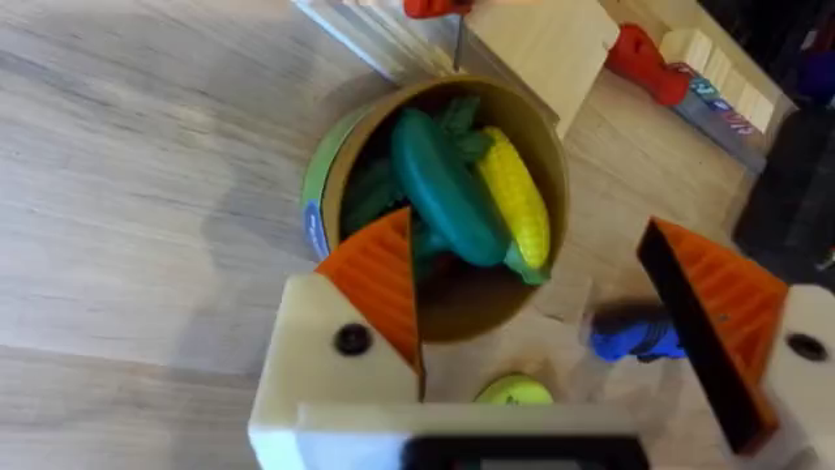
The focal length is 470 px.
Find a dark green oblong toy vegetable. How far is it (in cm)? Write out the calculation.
Pixel: (450, 197)
Endpoints: (396, 124), (498, 263)
Size in pixels = sqrt((498 - 396)^2 + (263 - 124)^2) = 172 px
Physical size: about 8.9 cm
Depth = focal length * physical size / size in pixels = 470 * 8.9 / 172 = 24.3 cm
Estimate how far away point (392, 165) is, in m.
0.246
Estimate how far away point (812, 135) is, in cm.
57.4
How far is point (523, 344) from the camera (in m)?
0.401
